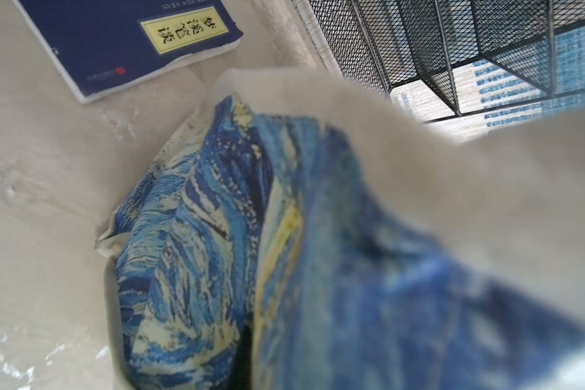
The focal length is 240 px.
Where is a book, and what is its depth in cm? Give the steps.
Position in the image: (120, 28)
Edges: (38, 38), (239, 38)
Apparent span = 239 - 38 = 201 px
True span ≈ 19.2 cm
Distance from the camera = focal length · true span / apparent span = 240 · 19.2 / 201 = 22.9 cm
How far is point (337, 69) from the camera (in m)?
0.440
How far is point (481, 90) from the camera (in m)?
0.379
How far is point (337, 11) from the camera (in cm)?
38.2
